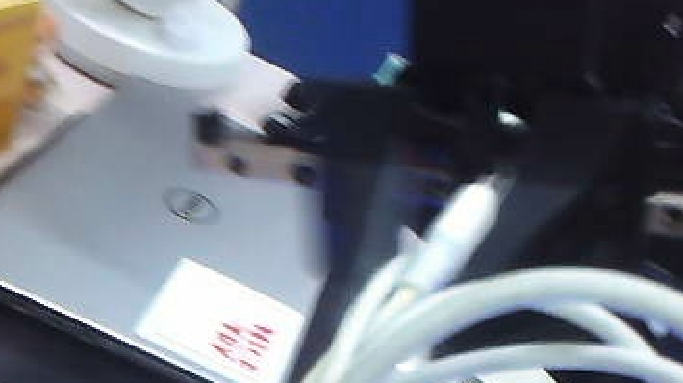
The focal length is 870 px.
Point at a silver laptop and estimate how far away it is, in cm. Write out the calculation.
Pixel: (187, 262)
Edge pixels: (29, 168), (314, 299)
Apparent size = √((314 - 29)² + (299 - 168)²) = 314 px
Actual size ≈ 22.5 cm
Distance = focal length · actual size / apparent size = 870 · 22.5 / 314 = 62.3 cm
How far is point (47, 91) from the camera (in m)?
0.713
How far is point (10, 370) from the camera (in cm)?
49.3
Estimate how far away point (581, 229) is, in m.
0.206
